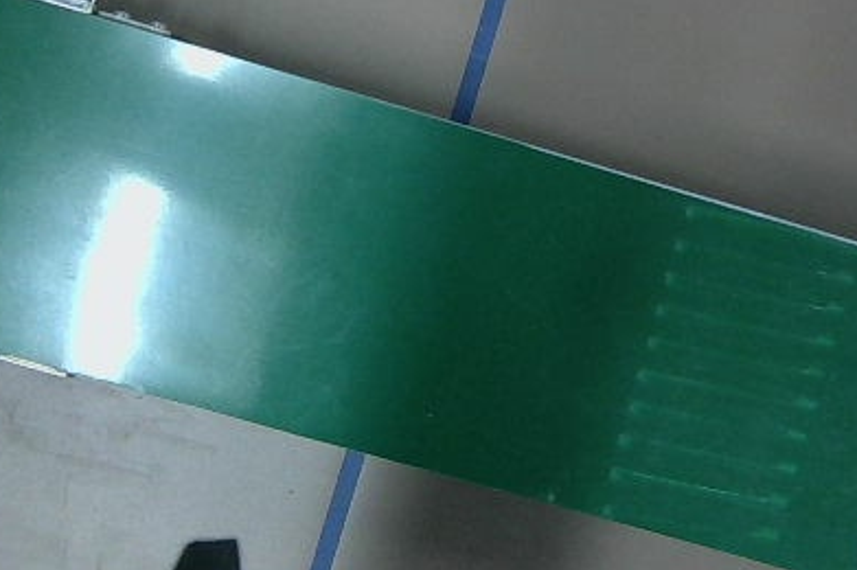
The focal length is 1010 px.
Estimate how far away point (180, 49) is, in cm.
42.8
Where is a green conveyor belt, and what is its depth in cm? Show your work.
Pixel: (123, 204)
Endpoints: (487, 482), (573, 160)
Apparent size = √((573 - 487)² + (482 - 160)²) = 333 px
Actual size ≈ 14.4 cm
Depth = focal length × actual size / apparent size = 1010 × 14.4 / 333 = 43.7 cm
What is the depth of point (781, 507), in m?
0.448
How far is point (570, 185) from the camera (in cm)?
43.8
